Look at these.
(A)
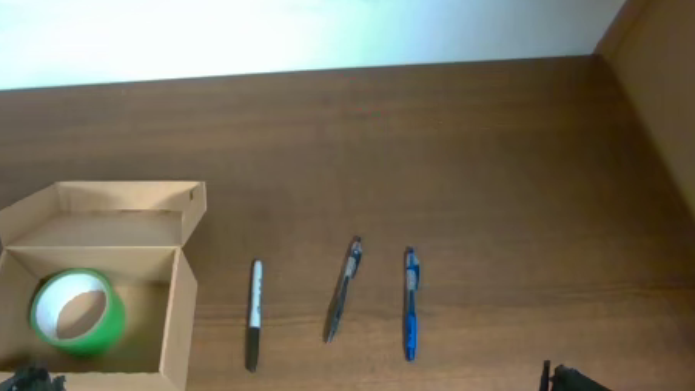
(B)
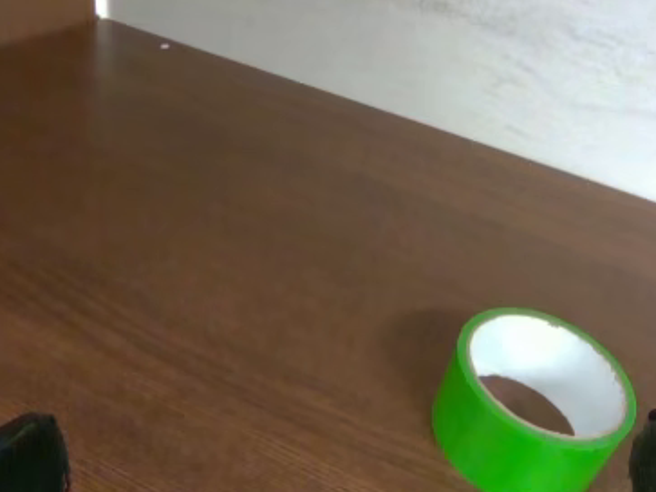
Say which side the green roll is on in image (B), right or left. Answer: right
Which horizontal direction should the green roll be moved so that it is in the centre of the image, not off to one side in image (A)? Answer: right
